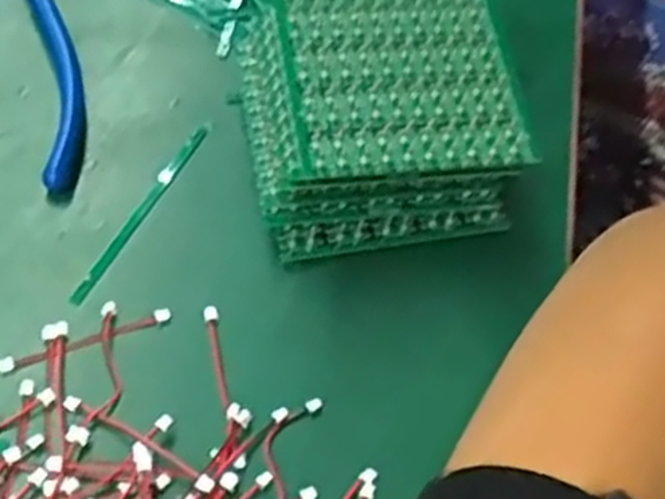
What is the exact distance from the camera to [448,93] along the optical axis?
1.125 feet

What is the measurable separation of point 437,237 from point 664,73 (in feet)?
2.280

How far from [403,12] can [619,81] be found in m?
0.694

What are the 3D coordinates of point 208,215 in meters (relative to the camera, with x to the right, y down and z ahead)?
(-0.046, -0.012, 0.362)

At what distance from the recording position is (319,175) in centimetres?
32.3

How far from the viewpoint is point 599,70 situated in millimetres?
972

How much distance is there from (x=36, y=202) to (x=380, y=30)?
14.1cm

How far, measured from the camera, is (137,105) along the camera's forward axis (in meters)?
0.390

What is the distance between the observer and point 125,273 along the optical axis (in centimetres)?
34.7

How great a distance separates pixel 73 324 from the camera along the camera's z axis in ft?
1.096

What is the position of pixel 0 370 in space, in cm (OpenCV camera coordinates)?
(-10.9, 4.0, 32.1)

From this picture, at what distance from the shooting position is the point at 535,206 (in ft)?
1.230

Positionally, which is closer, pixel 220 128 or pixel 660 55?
pixel 220 128

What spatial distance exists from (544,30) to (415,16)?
10.2cm

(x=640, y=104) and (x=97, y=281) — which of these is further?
(x=640, y=104)

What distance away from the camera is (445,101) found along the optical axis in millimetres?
341

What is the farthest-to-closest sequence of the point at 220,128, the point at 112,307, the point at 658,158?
the point at 658,158 > the point at 220,128 > the point at 112,307

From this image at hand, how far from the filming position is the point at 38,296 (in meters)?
0.338

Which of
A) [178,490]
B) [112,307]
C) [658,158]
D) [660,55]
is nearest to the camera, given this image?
[178,490]

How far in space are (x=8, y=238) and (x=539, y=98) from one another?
22.3cm

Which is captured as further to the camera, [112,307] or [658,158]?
[658,158]

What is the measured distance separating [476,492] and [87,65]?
0.246 meters

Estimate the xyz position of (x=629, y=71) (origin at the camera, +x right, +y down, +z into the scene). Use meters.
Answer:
(0.305, -0.182, 1.003)
